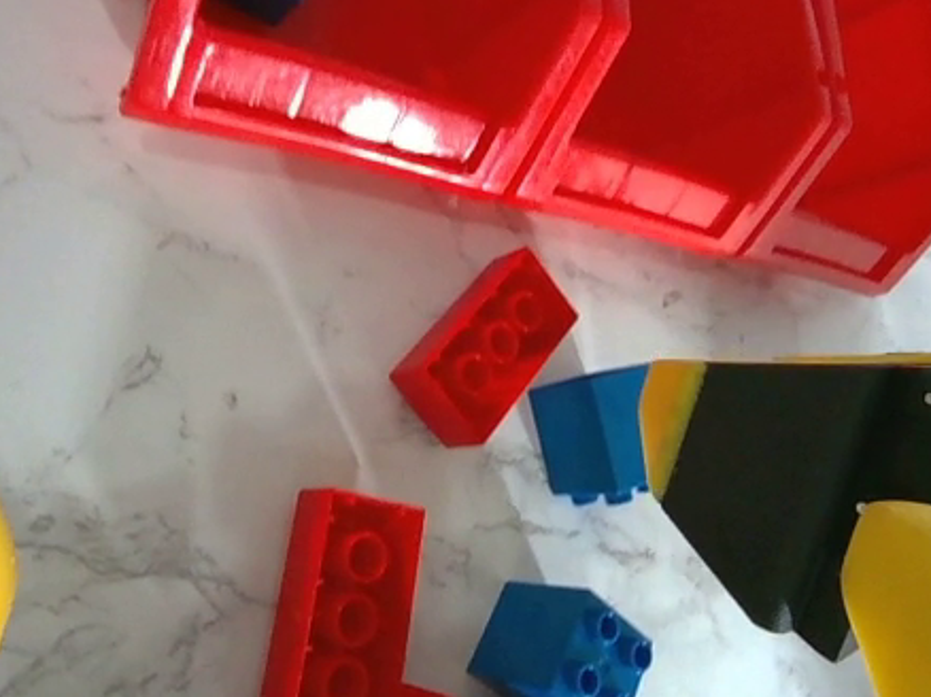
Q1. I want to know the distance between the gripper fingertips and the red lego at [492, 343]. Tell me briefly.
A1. It measures 7.0 inches.

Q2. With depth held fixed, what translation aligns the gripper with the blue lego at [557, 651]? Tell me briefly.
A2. Approximately 1.5 inches right and 5.4 inches down.

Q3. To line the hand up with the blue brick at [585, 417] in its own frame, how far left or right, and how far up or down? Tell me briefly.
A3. Move the gripper 2.0 inches right and 4.1 inches down.

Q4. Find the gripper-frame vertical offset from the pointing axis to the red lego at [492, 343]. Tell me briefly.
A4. Move 3.1 inches down.

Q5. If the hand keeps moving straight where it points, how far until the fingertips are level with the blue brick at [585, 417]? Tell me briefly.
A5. 6.0 inches.

